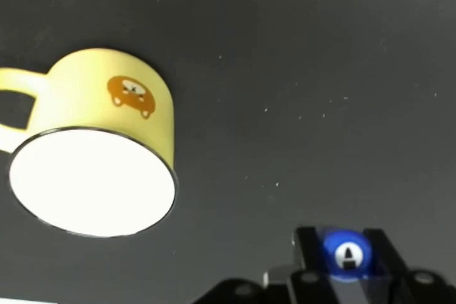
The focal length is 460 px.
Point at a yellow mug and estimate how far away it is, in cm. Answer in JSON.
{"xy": [89, 171], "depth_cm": 26.5}
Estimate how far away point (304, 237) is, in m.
0.157
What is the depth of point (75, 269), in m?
0.496
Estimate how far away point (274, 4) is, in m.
0.293
